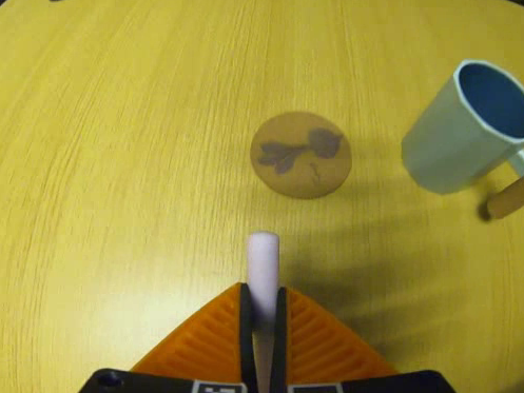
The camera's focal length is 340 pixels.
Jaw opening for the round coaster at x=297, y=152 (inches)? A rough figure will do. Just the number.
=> 3
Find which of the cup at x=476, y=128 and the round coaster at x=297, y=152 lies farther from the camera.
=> round coaster
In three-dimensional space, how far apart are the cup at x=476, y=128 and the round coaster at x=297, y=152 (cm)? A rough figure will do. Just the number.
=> 14
